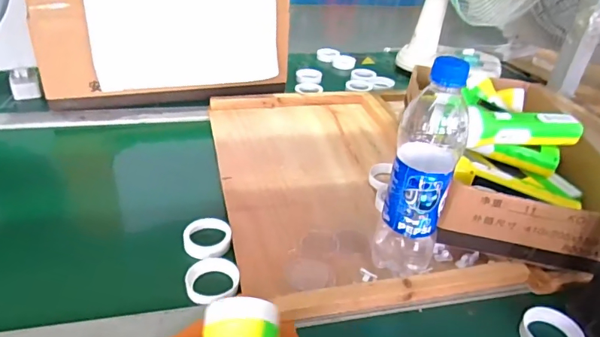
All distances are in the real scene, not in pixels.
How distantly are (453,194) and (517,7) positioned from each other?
0.75 metres

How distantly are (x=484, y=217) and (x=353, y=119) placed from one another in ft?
1.24

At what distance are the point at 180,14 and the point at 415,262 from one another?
0.55m

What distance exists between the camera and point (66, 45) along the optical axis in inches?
28.16

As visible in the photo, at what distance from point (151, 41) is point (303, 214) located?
406 millimetres

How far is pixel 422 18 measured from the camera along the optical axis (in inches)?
40.05

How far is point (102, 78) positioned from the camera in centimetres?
73.4

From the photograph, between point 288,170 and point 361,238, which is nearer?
point 361,238

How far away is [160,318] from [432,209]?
0.28 meters

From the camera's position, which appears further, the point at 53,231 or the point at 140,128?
the point at 53,231

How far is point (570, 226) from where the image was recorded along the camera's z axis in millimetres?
452

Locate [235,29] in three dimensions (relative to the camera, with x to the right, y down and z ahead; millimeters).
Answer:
(-111, -239, 779)

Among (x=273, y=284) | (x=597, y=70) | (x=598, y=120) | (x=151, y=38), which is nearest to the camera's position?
(x=273, y=284)

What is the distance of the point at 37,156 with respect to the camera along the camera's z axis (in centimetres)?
79.8

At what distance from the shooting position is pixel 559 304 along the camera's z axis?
0.48 meters

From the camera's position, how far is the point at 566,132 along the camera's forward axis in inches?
23.08

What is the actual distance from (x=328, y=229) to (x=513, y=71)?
81.1 cm

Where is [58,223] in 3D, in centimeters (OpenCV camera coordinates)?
(-48.4, 11.1, 90.5)

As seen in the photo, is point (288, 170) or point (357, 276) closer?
point (357, 276)

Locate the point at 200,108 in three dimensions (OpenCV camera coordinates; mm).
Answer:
(-180, -108, 817)

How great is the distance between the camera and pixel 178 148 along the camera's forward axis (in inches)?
33.14

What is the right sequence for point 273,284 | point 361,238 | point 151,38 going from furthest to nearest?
point 151,38 → point 361,238 → point 273,284

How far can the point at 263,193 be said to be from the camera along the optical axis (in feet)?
1.97
